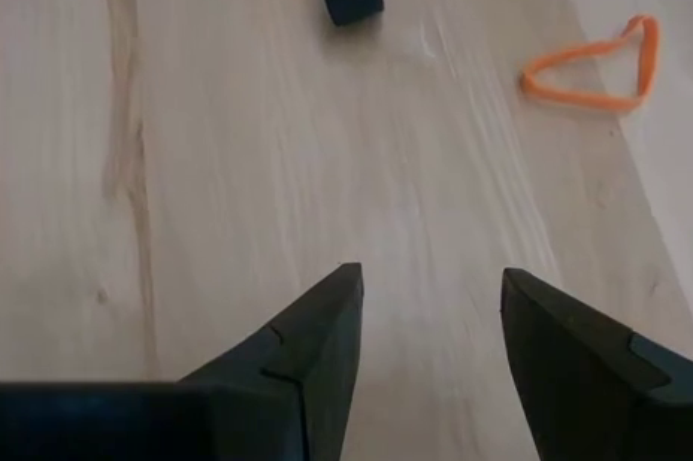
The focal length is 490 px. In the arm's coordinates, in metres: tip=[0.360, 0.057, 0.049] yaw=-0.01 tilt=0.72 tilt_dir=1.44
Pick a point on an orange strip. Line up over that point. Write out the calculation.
Orange strip: pixel (595, 100)
Going straight down, the gripper lands at: (404, 316)
Offset right in the image ≈ 0.082 m
Offset up in the image ≈ 0.091 m
Image right, in the arm's axes = (cos(yaw), sin(yaw)) = (cos(-0.01), sin(-0.01)) = (1.000, -0.010)
Image up, in the arm's axes = (-sin(yaw), cos(yaw)) = (0.010, 1.000)
Move = offset right × image right + offset up × image up = 0.082 × (1.000, -0.010) + 0.091 × (0.010, 1.000) = (0.083, 0.090) m
Target = tip + move = (0.360, 0.057) + (0.083, 0.090) = (0.443, 0.147) m
Distance to move = √(0.083² + 0.090²) = 0.122 m
Already lined up (within 0.02 m)? 0.122 ≥ 0.02, so no
